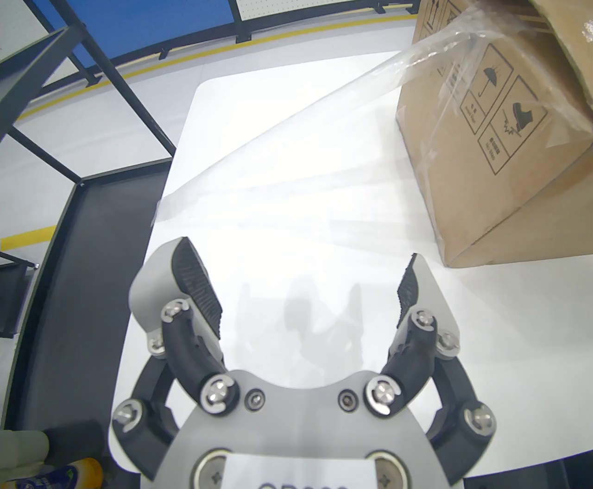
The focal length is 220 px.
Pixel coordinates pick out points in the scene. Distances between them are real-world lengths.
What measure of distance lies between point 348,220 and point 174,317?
249 mm

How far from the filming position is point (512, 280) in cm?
22.6

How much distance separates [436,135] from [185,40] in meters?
2.586

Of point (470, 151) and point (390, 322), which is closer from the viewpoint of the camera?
point (470, 151)

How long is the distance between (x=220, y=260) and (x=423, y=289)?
0.261 m

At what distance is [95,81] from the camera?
1.887m

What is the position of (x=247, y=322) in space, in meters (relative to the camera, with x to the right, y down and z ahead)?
(-0.064, 0.093, 0.261)

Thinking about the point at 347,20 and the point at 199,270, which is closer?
the point at 199,270

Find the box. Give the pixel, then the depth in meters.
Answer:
[501, 138], 0.139 meters

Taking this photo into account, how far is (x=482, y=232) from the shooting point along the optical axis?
0.575 ft

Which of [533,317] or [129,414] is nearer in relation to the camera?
[129,414]

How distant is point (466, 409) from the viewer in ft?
0.202

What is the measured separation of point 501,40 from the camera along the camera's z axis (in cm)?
12.3

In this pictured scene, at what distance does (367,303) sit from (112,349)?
23.71 inches

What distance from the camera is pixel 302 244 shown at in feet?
0.956

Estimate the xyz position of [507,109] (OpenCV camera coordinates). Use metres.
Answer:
(0.130, -0.085, 0.128)

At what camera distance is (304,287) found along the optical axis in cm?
26.8

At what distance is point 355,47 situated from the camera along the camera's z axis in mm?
1472
